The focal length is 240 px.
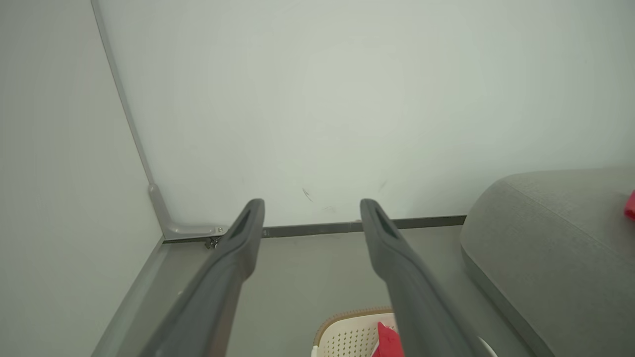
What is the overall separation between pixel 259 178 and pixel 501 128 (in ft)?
2.691

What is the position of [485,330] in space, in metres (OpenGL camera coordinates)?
(0.430, -0.363, -0.587)

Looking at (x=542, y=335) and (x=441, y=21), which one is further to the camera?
(x=441, y=21)

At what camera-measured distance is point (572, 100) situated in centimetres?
73.6

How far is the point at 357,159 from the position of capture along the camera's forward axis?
31.07 inches

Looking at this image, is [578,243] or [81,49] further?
[81,49]

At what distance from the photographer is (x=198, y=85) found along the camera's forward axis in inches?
25.53

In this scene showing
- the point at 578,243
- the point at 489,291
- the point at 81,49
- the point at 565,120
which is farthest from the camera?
the point at 565,120

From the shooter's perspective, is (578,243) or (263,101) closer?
(578,243)

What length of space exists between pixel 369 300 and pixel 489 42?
79.8 centimetres

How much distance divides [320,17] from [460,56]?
16.01 inches

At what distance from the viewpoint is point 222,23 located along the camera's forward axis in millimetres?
589

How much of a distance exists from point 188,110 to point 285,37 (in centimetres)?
33.8

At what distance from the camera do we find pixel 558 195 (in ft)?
1.584

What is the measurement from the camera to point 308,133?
735mm

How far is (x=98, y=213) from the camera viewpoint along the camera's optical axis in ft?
1.756

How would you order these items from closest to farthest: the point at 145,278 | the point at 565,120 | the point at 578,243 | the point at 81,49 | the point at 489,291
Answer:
1. the point at 578,243
2. the point at 81,49
3. the point at 489,291
4. the point at 145,278
5. the point at 565,120

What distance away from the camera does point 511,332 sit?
0.582 metres

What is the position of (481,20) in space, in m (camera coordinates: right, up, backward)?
(0.440, 0.453, -0.614)

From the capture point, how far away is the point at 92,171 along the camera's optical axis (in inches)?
20.69

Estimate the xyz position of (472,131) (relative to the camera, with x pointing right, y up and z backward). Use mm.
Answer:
(510, 189, -773)

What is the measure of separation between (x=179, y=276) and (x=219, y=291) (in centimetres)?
79.5

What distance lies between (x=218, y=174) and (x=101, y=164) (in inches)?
11.48
